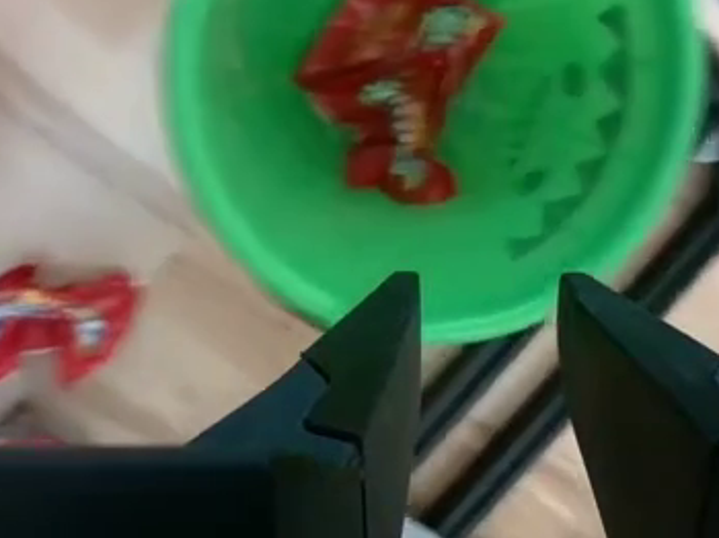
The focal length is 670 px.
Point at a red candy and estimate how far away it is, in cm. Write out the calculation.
Position in the image: (411, 33)
Edge pixels: (311, 51), (458, 91)
Apparent size = sqrt((458 - 311)^2 + (91 - 51)^2) = 152 px
Actual size ≈ 7.0 cm
Depth = focal length * actual size / apparent size = 670 * 7.0 / 152 = 30.9 cm
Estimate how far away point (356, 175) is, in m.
0.31
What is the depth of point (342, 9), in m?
0.30
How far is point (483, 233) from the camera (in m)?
0.27
